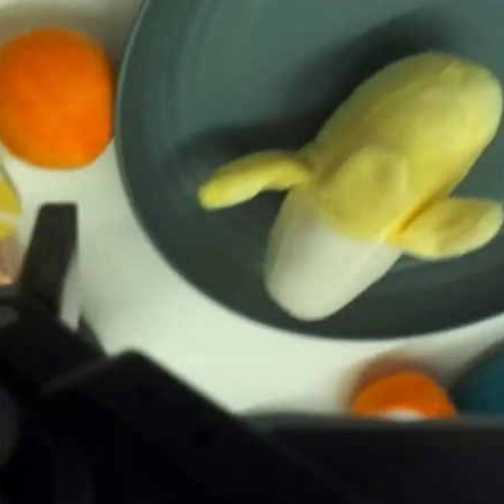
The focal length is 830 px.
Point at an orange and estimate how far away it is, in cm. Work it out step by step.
Location: (48, 74)
Endpoints: (48, 29), (48, 167)
Apparent span = 167 − 29 = 138 px
Real span ≈ 5.3 cm
Distance = focal length × real span / apparent span = 830 × 5.3 / 138 = 31.9 cm
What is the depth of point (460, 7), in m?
0.34
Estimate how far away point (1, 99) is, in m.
0.31
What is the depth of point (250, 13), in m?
0.34
